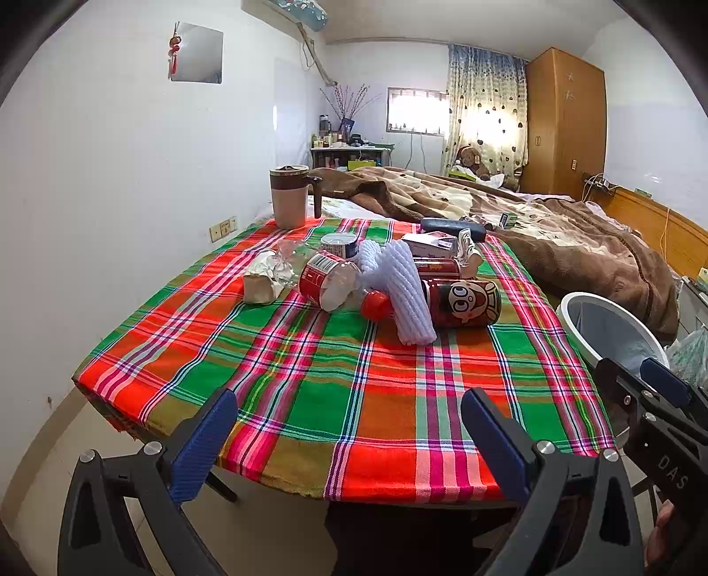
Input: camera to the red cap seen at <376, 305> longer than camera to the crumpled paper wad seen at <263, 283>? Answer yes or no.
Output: No
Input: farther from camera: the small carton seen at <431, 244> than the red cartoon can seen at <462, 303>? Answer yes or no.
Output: Yes
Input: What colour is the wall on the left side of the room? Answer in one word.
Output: White
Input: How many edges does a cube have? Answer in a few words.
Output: Twelve edges
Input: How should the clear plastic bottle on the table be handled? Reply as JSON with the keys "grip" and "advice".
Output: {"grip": "gentle", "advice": "Close the fingers slowly around the sides so the thin plastic does not get crushed."}
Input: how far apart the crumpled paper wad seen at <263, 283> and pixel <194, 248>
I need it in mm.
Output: 1238 mm
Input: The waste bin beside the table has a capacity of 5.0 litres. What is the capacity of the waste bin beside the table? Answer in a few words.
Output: 5.0 litres
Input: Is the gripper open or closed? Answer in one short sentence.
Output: The gripper is open.
